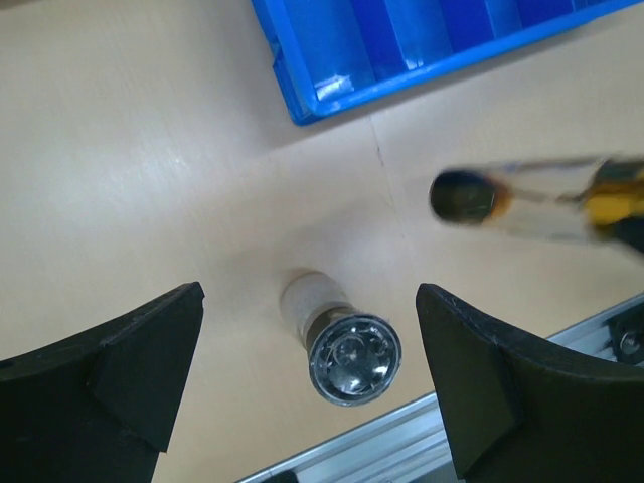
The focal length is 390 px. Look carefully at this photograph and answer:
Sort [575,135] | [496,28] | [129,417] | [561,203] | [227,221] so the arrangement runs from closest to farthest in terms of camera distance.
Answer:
[129,417]
[561,203]
[227,221]
[496,28]
[575,135]

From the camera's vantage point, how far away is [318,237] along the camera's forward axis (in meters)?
0.367

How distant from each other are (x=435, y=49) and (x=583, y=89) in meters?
0.180

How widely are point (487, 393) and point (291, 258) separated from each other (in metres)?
0.284

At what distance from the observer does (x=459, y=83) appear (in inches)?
14.88

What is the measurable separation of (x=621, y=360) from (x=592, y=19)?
39.7 centimetres

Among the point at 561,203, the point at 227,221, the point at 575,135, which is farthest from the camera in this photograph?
the point at 575,135

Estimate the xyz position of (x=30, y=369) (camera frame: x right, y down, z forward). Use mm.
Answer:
(-54, 22, 71)

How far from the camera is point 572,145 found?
0.421 meters

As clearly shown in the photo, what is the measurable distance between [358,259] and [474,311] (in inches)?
10.61

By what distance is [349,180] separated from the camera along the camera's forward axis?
1.201 ft

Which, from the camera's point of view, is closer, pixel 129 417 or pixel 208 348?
pixel 129 417

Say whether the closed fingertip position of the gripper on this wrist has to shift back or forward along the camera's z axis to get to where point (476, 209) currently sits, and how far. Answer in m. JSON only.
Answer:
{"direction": "forward", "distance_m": 0.077}

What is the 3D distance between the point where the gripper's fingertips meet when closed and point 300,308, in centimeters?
16.7

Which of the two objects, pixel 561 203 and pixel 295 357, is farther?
pixel 295 357

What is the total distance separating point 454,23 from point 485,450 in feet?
1.205

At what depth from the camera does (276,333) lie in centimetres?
37.1

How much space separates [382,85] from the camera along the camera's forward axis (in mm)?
272

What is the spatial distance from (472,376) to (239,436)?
339 millimetres

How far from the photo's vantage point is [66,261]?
0.317 m

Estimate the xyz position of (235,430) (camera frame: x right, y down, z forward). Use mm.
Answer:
(-85, 175, 375)

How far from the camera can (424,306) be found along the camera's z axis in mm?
146

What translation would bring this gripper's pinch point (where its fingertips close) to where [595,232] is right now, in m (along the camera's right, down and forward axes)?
(0.126, -0.023, 0.024)

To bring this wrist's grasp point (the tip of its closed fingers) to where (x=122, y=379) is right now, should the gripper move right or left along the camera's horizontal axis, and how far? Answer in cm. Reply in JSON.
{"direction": "left", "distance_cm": 4.2}

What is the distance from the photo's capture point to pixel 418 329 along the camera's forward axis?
1.340 ft

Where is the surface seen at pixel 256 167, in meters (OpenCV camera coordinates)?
(-0.060, -0.069, 0.343)

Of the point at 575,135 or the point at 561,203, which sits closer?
the point at 561,203
